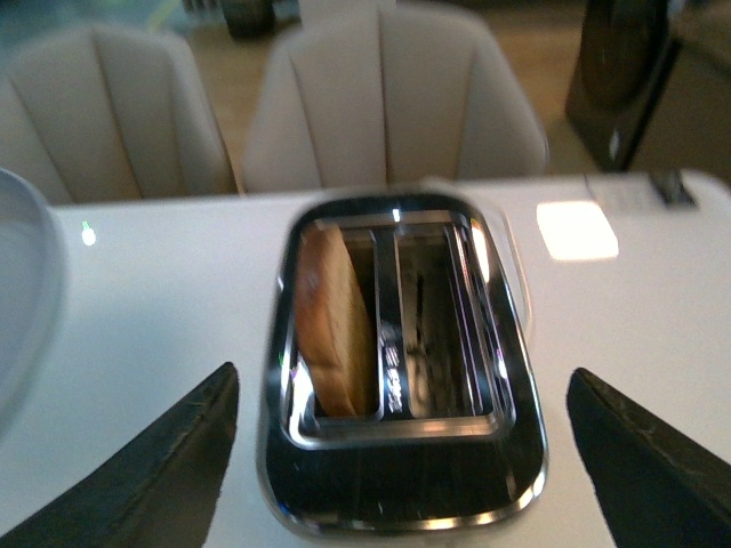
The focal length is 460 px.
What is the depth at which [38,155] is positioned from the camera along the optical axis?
0.809m

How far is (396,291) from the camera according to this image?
29.2 centimetres

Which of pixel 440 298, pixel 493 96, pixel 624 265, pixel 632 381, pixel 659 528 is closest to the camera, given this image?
pixel 659 528

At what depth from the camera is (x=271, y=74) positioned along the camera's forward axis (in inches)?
28.19

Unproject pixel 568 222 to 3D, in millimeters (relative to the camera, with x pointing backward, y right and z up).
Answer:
(-609, 272, 77)

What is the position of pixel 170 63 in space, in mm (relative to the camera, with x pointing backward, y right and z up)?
(-748, -324, 359)

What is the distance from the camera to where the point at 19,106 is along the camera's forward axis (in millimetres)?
779

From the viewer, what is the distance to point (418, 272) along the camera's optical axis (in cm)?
35.5

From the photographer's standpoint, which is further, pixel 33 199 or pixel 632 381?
pixel 632 381

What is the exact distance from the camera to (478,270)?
30.3cm

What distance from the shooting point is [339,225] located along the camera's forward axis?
33.5 cm

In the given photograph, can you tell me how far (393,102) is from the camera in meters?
0.766

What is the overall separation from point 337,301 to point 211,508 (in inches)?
6.54

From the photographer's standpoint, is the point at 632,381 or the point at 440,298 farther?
the point at 632,381

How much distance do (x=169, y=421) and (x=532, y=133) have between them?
0.747m

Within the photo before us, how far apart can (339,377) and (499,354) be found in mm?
92

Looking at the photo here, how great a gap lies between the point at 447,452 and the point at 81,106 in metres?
0.886

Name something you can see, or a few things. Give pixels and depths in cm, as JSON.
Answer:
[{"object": "bread", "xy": [336, 331], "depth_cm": 23.7}, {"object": "toaster", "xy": [401, 480], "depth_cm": 21.2}]
